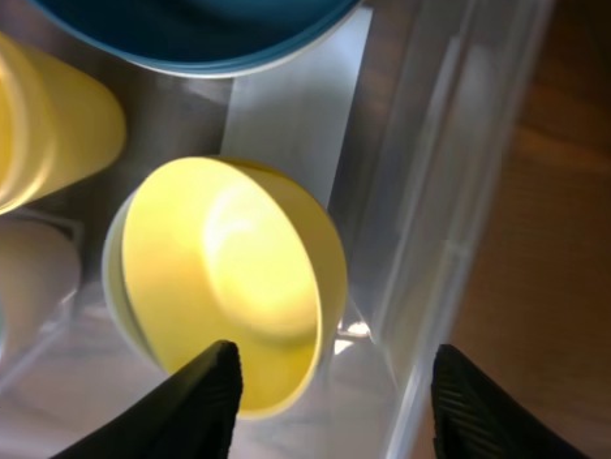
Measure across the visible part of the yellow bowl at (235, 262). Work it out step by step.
Real size ≈ 11.5 cm
Opposite edges: (129, 214), (331, 338)
Size in the image = sqrt((331 - 129)^2 + (338 - 214)^2) = 237 px
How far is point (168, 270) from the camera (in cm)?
23.3
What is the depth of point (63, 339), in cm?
28.2
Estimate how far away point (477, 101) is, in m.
0.262
